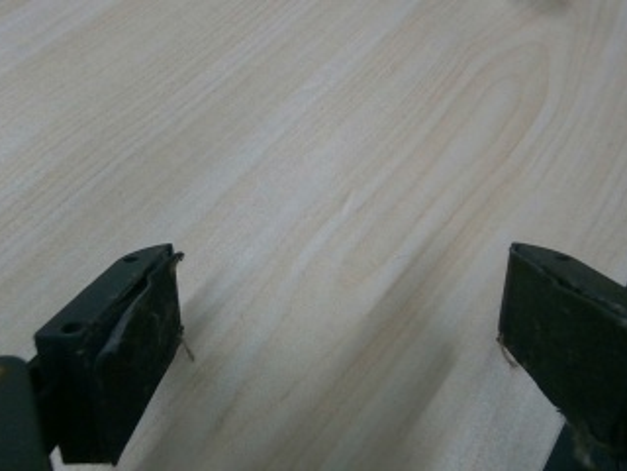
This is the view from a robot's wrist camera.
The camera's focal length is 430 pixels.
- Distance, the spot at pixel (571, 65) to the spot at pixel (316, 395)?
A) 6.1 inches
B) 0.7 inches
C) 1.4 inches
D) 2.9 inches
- A)
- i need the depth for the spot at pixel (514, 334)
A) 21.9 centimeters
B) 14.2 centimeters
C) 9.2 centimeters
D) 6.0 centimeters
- C)
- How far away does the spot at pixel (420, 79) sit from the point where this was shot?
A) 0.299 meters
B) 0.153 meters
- B)
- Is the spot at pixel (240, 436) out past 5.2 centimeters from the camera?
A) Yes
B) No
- A)
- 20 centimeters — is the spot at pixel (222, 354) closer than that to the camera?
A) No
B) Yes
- B)
